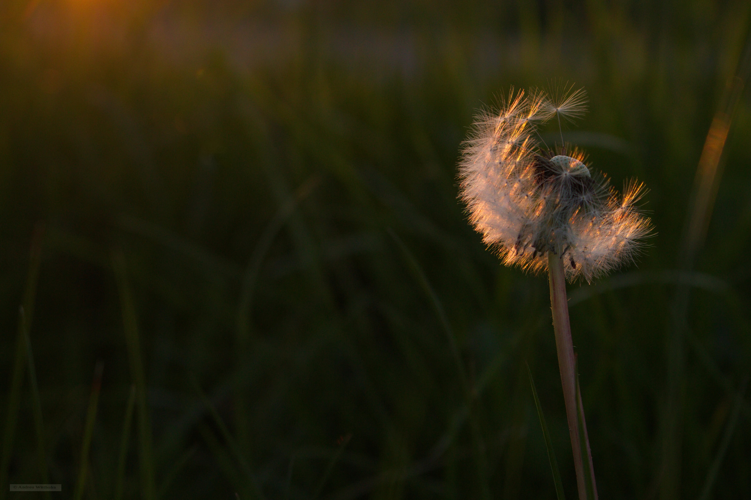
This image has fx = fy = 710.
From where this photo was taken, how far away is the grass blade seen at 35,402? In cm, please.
20.1
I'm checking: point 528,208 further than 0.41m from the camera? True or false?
False
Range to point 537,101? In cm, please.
18.3
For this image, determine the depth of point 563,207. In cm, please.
16.1
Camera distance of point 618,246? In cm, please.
17.6
